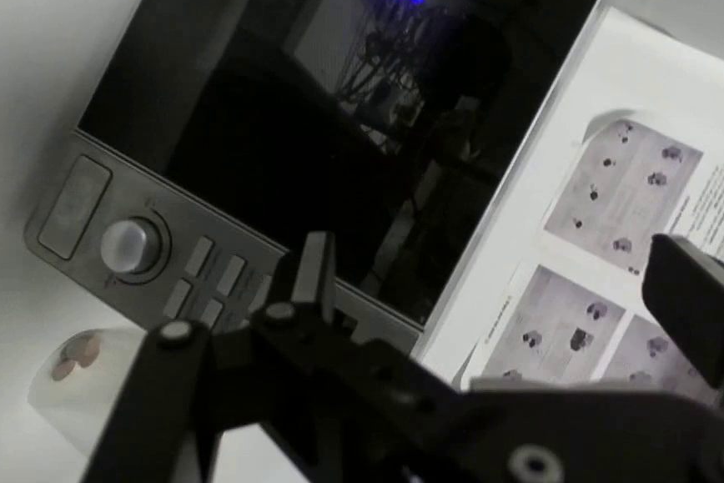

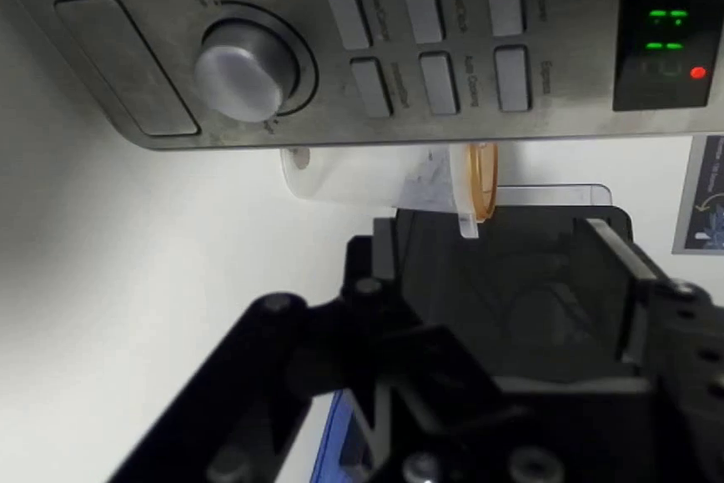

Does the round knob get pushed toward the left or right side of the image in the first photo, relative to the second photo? left
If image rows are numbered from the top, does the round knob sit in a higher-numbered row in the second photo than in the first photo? no
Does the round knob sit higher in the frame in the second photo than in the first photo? yes
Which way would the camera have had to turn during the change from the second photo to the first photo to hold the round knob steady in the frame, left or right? left
